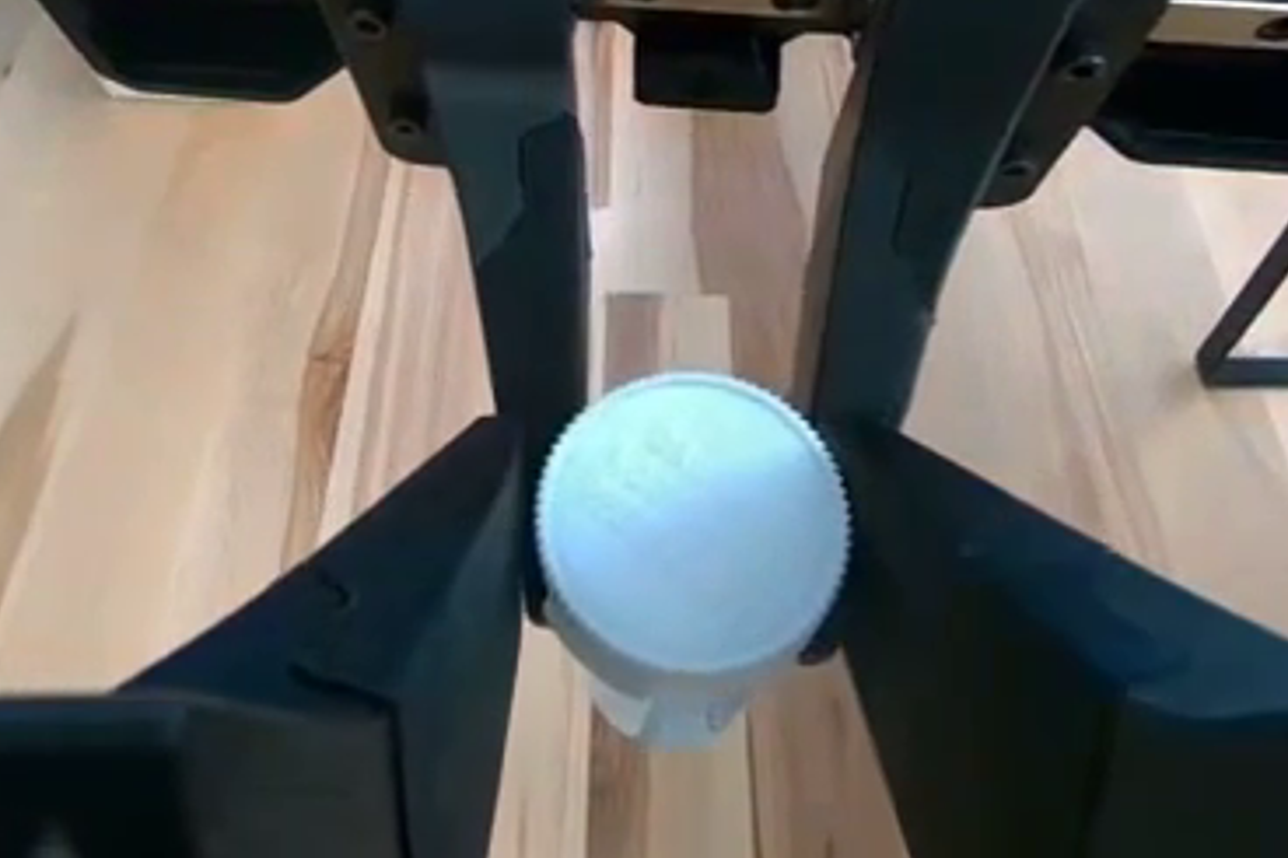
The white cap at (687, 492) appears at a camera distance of 10.3 centimetres.
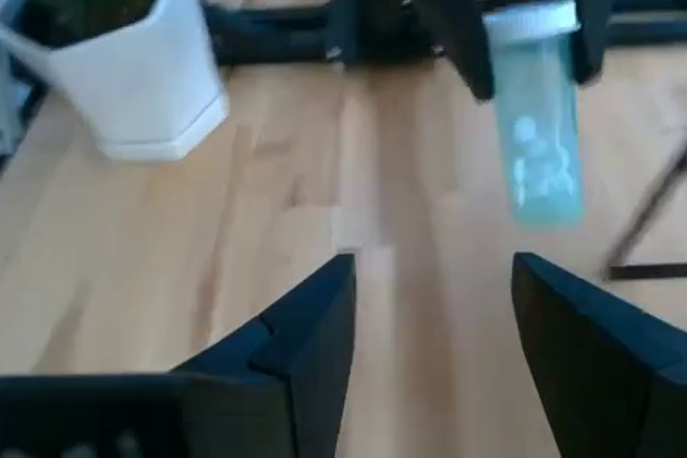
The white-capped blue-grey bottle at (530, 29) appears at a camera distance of 11.3 centimetres.
